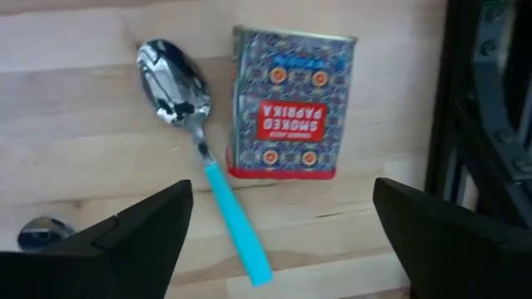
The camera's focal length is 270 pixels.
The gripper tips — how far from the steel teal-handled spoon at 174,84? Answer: 0.101 meters
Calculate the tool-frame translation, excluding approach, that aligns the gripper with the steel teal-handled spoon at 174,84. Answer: 0.065 meters to the left and 0.035 meters up
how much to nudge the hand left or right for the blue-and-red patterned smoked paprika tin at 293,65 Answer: 0.004 meters to the right
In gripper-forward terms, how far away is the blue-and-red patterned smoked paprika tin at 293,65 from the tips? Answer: 0.051 meters
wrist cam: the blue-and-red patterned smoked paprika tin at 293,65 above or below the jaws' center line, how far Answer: 0.047 meters up
